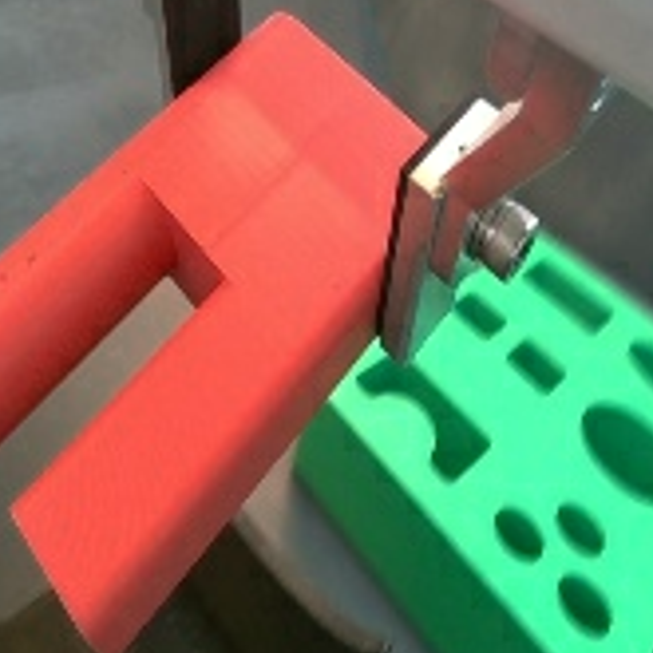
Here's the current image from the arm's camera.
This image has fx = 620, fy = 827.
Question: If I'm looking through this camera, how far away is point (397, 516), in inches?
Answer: Maybe 11.1 inches.

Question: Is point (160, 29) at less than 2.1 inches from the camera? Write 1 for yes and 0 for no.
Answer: 0

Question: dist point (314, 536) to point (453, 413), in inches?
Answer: Roughly 3.3 inches.

